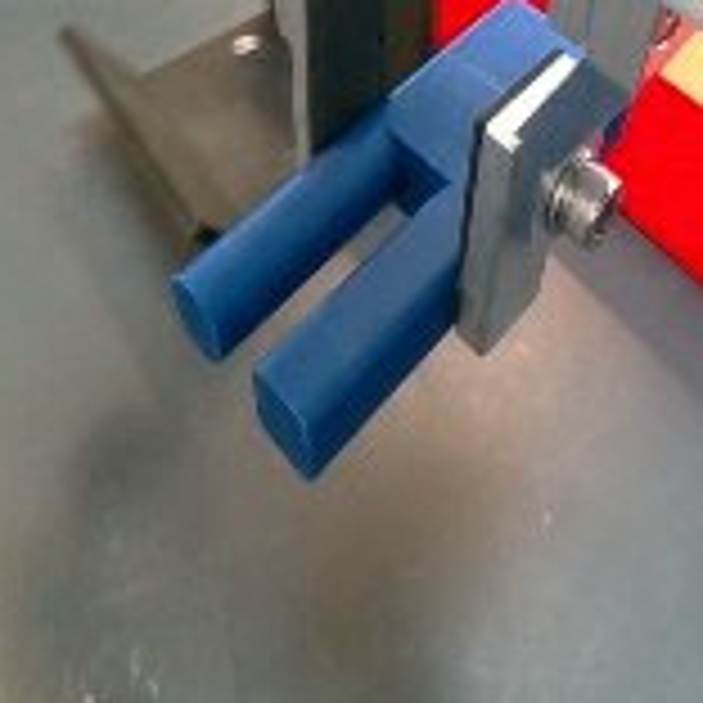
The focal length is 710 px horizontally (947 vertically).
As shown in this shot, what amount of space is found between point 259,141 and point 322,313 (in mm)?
182

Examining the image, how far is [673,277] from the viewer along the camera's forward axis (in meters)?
0.267

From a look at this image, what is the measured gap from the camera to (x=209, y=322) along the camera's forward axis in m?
0.139

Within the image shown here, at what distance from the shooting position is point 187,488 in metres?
0.228

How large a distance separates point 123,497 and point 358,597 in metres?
0.080

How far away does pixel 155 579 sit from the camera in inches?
8.37

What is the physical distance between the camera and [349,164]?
0.155 metres

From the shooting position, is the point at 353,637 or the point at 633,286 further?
the point at 633,286

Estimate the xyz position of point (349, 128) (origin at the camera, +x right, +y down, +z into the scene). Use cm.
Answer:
(0.0, -3.8, 16.1)

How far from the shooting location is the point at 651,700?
0.189m

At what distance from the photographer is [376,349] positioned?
0.132m

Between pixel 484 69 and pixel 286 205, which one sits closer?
pixel 286 205

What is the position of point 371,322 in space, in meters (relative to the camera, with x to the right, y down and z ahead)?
(0.004, -0.004, 0.134)

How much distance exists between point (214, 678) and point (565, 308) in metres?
0.156

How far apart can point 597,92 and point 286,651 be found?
0.140 m

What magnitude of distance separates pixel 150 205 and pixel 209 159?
0.028 metres

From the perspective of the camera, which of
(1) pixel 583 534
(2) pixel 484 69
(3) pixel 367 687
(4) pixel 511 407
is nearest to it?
(2) pixel 484 69

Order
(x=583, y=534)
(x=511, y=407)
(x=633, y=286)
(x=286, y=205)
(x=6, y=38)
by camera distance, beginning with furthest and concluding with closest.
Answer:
1. (x=6, y=38)
2. (x=633, y=286)
3. (x=511, y=407)
4. (x=583, y=534)
5. (x=286, y=205)

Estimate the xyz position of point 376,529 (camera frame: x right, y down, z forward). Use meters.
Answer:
(0.008, 0.041, 0.218)

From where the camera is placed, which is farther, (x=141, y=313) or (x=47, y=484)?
(x=141, y=313)

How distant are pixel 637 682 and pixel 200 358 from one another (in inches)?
6.37

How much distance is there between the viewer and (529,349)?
252 mm

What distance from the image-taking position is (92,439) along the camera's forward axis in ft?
0.783
